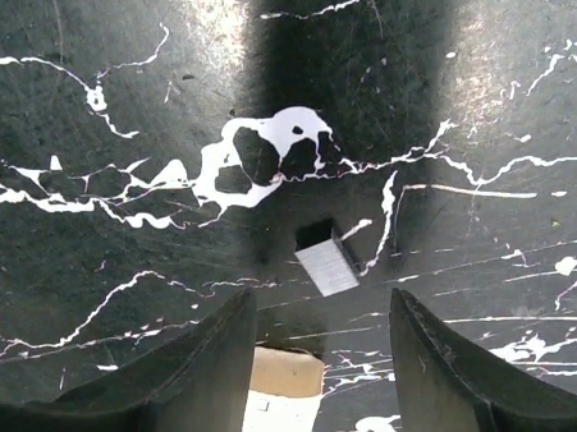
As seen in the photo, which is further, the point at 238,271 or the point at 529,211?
the point at 238,271

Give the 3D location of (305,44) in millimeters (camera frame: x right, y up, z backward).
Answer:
(4, 40, -119)

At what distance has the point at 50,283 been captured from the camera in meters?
0.17

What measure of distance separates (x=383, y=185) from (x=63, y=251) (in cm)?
10.3

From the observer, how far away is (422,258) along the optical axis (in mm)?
149

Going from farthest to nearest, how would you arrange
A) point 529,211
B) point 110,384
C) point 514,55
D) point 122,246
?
point 122,246, point 529,211, point 514,55, point 110,384

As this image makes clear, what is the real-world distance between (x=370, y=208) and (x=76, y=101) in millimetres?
83

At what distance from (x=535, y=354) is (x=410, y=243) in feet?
0.22

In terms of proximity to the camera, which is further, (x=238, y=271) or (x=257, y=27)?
(x=238, y=271)

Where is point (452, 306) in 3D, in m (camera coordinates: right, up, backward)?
(0.053, -0.029, -0.158)

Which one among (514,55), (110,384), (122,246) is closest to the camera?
(110,384)

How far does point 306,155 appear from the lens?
0.14 meters

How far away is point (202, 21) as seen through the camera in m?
0.12

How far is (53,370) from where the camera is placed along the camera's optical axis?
0.20 metres

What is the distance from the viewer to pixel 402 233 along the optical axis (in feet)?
0.48

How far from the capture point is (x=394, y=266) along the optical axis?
0.499ft

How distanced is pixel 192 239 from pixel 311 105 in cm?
5.7

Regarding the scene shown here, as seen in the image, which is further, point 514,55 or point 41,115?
point 41,115

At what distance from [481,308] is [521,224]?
0.111 feet

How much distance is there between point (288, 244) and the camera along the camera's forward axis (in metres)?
0.15

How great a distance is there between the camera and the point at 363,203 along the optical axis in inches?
5.56

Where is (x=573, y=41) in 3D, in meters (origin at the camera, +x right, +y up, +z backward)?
(0.065, 0.040, -0.111)

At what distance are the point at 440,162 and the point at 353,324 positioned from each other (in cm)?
6.5
